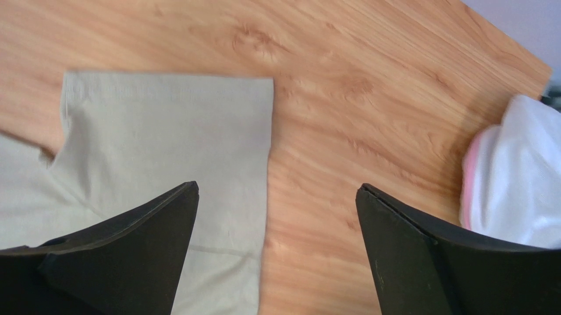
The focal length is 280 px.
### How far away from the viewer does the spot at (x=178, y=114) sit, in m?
0.263

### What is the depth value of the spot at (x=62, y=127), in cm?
24.2

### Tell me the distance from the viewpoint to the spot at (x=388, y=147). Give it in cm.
32.2

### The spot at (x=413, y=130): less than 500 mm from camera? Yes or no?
yes

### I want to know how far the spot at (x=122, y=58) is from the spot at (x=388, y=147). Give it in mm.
285

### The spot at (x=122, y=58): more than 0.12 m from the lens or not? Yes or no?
yes

